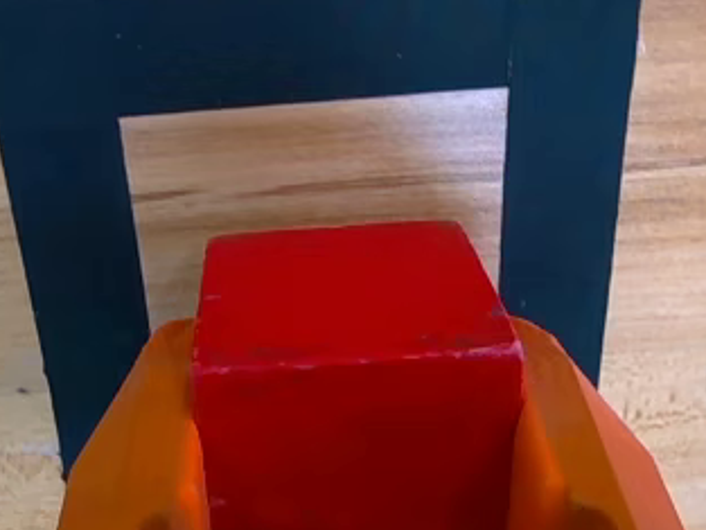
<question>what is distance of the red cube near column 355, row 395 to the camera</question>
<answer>It's 0.107 meters away.</answer>
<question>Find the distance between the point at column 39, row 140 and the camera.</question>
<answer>About 0.140 meters.</answer>
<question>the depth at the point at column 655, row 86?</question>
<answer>Around 0.146 meters.</answer>
